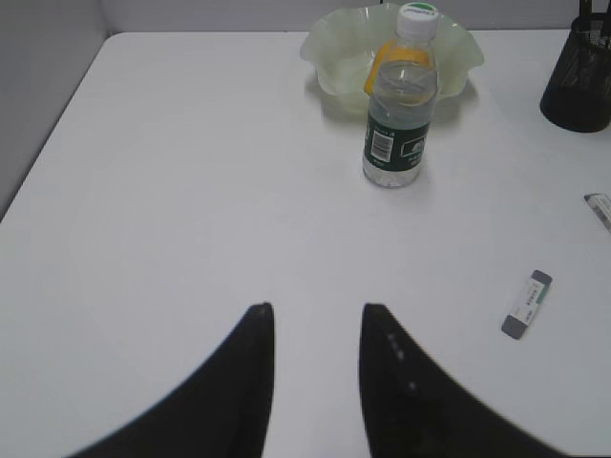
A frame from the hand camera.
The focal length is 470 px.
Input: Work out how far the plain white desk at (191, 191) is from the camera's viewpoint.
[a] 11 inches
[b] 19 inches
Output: b
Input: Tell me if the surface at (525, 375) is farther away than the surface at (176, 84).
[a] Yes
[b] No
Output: b
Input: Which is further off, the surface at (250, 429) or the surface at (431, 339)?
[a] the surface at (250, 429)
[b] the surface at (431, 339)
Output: b
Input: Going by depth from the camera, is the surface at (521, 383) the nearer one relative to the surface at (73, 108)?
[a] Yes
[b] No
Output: a
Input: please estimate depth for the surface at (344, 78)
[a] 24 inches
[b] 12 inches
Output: a
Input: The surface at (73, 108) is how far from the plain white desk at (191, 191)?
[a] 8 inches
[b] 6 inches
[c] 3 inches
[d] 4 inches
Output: a
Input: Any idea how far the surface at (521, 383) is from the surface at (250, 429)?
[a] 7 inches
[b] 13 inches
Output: b
